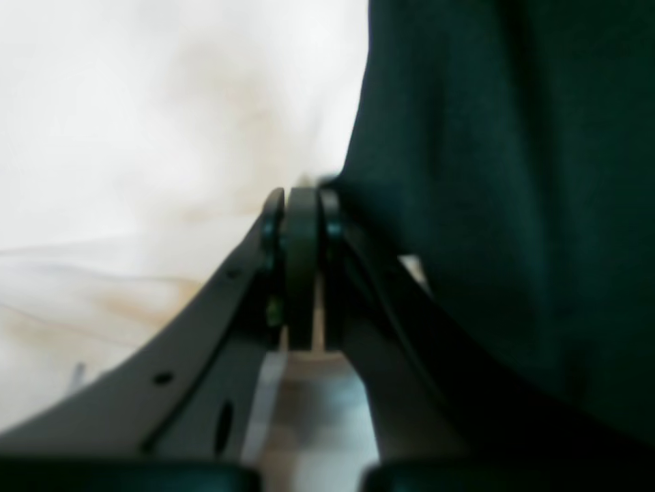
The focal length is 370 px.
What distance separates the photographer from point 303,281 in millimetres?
94

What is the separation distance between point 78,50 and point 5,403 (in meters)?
0.139

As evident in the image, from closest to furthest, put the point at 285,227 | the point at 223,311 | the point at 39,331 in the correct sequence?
the point at 223,311 → the point at 285,227 → the point at 39,331

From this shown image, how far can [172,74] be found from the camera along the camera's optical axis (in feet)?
0.376

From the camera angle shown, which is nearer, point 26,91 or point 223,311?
point 223,311

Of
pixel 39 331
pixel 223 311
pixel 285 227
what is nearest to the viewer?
pixel 223 311

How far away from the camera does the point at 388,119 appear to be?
0.123 m

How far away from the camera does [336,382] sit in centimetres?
13.0

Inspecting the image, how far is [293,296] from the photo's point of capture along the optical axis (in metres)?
0.094

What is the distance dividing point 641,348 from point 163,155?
19.5 centimetres

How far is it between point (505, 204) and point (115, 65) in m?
0.135

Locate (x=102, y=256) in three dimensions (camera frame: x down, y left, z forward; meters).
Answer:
(0.004, 0.080, 0.129)

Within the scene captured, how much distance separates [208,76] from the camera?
4.56 inches

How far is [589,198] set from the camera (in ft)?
0.440

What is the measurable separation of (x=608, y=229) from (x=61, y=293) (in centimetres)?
19.9

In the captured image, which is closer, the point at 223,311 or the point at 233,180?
the point at 223,311

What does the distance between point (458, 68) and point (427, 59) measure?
1.1 centimetres

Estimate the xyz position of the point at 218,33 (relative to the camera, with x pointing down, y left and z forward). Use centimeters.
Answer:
(-6.5, 3.3, 11.3)

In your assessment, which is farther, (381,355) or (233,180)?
(233,180)

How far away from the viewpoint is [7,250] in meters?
0.125

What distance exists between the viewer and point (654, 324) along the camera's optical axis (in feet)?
0.495

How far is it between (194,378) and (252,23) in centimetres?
10.4

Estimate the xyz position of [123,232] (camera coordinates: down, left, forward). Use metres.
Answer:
(-0.005, 0.071, 0.127)
